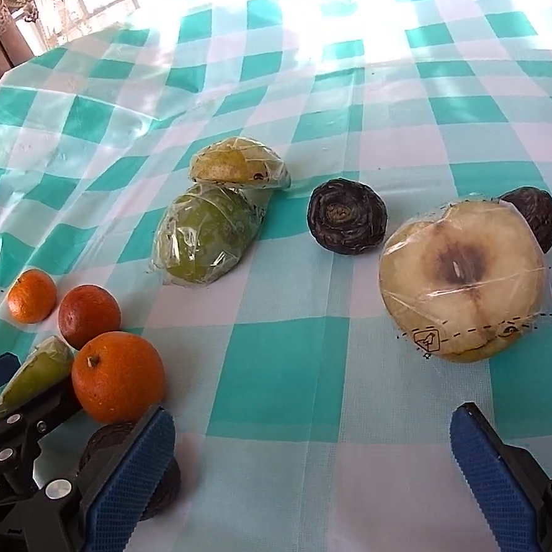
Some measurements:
which nearer the green fruit near (x=209, y=226) or the cut fruit near (x=461, y=276): The cut fruit.
the dark wrinkled fruit near (x=347, y=214) width (real): 38 mm.
camera range to the dark wrinkled fruit near (x=347, y=214): 176 mm.
